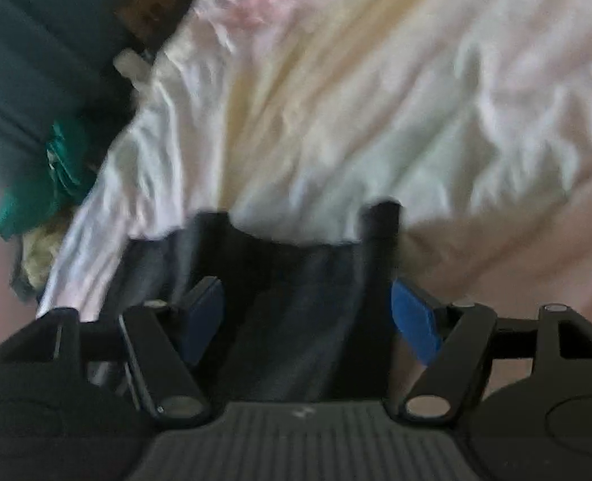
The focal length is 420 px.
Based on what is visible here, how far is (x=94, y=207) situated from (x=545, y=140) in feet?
2.229

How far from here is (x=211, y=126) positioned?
546 millimetres

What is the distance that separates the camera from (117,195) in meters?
0.641

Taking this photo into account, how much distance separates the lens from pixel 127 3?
1.447 m

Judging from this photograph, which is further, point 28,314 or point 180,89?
point 28,314

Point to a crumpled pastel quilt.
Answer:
(468, 71)

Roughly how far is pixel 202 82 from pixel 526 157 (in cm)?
53.2

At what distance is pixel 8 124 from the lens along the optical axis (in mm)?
1410

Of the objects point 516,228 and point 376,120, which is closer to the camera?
point 516,228

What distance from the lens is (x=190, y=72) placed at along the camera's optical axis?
661 millimetres

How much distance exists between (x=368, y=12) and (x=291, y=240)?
255mm

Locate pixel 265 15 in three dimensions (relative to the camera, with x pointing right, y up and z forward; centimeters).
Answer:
(-5.0, 34.4, 58.4)

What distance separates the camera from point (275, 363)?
0.286 m

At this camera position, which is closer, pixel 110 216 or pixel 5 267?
pixel 110 216

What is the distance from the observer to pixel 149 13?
4.848 feet

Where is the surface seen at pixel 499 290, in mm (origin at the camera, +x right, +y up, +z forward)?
(111, -30, 212)

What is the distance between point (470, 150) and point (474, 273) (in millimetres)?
83

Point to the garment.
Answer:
[299,288]

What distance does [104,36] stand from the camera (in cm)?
158.1
